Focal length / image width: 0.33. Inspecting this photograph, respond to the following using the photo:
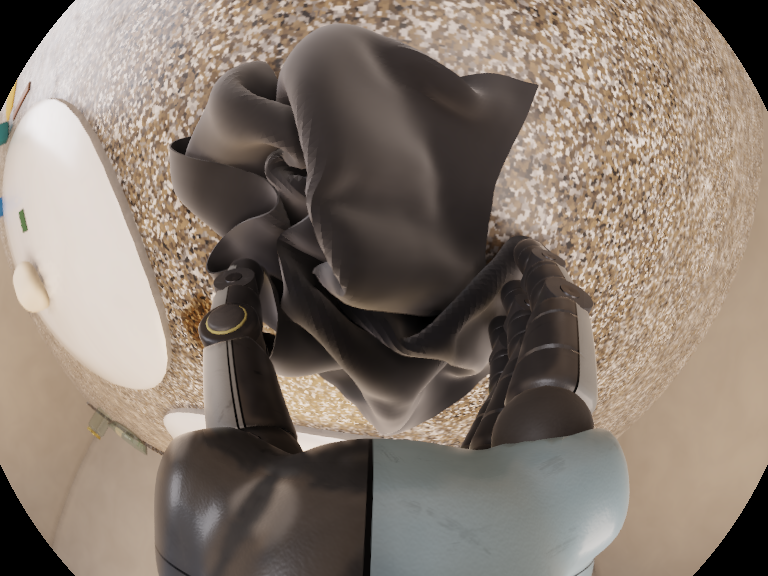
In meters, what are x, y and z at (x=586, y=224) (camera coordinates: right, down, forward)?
(0.174, -0.055, 0.166)

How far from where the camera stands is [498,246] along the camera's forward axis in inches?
7.14

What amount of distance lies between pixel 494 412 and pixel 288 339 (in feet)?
0.37

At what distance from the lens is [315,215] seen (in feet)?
0.33

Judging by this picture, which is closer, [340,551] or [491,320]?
[340,551]

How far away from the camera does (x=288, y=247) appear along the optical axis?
0.501 feet

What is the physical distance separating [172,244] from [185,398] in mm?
326

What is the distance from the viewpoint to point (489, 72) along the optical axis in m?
0.12

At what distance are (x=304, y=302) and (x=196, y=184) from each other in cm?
11.4

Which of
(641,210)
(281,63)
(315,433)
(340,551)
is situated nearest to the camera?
(340,551)

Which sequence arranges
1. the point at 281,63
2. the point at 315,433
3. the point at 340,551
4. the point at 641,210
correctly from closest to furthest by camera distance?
the point at 340,551 < the point at 281,63 < the point at 641,210 < the point at 315,433

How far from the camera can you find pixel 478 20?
0.304 feet

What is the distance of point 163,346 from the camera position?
0.24m

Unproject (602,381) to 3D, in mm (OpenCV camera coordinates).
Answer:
(360, 154, 290)

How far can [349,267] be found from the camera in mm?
107

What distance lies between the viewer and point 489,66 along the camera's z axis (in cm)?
11.2

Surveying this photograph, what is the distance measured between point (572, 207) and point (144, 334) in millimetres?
483

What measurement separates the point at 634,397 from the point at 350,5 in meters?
0.80

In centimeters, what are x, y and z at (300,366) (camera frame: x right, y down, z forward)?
(-5.3, 4.9, 14.9)

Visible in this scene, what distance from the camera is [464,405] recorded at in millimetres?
293

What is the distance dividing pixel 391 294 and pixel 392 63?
13.0 cm

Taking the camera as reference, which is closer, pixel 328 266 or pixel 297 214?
pixel 328 266

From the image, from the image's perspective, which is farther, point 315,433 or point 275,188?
point 315,433
